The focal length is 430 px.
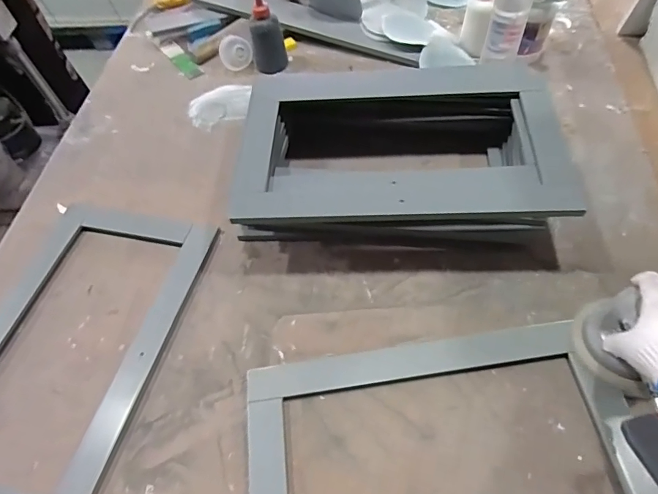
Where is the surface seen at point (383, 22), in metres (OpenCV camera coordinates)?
(0.101, -0.401, 0.818)

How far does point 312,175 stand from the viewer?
58.5cm

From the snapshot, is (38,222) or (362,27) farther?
(362,27)

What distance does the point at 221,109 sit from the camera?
79.2cm

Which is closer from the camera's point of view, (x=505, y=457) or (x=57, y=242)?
(x=505, y=457)

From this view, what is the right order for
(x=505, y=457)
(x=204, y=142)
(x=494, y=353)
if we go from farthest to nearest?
(x=204, y=142) > (x=494, y=353) > (x=505, y=457)

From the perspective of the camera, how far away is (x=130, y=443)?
48.2 centimetres

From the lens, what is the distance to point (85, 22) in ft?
6.229

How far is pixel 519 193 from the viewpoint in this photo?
1.658 feet

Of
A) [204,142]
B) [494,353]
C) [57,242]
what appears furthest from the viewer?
[204,142]

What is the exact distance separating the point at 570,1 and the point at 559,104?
1.003 feet

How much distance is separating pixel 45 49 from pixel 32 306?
110.6cm

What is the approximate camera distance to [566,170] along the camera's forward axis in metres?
0.523

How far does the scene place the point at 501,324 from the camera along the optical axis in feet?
1.691

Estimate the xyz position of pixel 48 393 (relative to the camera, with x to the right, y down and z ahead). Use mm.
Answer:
(-335, 178, 525)

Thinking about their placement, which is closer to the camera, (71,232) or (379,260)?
(379,260)

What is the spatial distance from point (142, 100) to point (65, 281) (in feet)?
1.200

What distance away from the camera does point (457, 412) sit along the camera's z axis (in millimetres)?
464

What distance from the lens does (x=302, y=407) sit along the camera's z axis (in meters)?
0.483

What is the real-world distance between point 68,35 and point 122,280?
1627mm

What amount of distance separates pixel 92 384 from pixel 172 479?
0.162 m

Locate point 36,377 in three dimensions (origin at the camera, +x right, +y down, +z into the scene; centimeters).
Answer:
(-35.8, 16.3, 53.9)

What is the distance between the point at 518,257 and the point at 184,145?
0.557 metres
